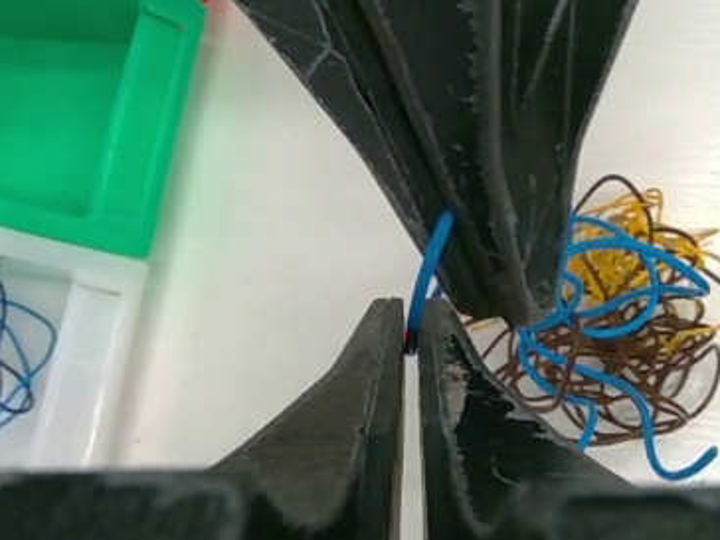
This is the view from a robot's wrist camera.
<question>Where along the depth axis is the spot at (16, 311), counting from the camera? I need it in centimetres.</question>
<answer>41.0 cm</answer>
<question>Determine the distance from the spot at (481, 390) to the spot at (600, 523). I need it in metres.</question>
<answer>0.069 m</answer>
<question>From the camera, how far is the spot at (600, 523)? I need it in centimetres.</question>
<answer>3.3 cm</answer>
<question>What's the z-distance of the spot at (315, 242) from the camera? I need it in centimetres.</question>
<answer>37.9 cm</answer>
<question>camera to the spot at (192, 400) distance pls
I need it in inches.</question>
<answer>15.0 in</answer>
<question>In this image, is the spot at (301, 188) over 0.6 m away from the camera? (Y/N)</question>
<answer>N</answer>
